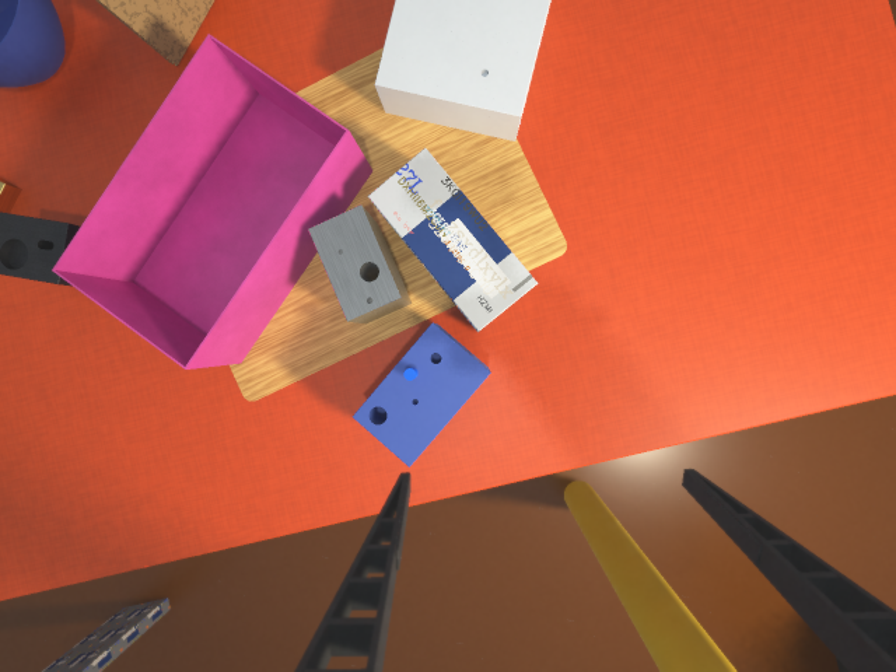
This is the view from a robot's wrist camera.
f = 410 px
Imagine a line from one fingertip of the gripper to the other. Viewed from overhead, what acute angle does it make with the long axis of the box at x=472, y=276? approximately 52°
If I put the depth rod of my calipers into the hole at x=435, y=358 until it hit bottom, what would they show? approximately 16 mm
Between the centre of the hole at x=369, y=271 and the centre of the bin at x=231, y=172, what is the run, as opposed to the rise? approximately 157 mm
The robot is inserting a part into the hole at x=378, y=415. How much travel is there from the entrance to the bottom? approximately 31 mm
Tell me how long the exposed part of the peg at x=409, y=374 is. approximately 14 mm
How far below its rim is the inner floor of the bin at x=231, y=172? approximately 83 mm
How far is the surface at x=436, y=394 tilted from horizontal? approximately 0°
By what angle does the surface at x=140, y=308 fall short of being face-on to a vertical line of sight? approximately 90°
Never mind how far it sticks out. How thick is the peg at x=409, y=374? approximately 10 mm
